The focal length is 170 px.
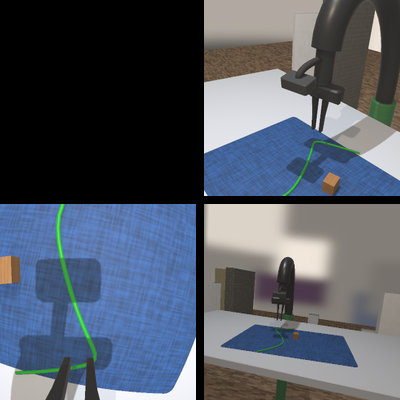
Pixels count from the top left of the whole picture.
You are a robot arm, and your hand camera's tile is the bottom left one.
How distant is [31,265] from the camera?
0.190 meters

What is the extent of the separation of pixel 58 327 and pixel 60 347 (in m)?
0.028

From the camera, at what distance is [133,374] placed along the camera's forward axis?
0.221 meters

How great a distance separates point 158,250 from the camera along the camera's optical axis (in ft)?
0.640

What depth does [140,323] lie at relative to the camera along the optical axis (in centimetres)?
20.9

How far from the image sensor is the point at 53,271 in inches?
7.58

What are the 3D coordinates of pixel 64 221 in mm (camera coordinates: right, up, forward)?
(-40, 98, 183)

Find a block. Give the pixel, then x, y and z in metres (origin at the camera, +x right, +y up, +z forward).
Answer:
(6, 270), at (-0.101, 0.036, 0.164)

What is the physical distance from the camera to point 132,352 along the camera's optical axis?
0.215m

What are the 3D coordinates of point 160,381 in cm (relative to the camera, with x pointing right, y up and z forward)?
(9.8, -12.2, 22.6)

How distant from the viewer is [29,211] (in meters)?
0.178

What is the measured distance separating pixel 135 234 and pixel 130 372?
0.186 meters

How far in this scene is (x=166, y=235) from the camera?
0.192 metres
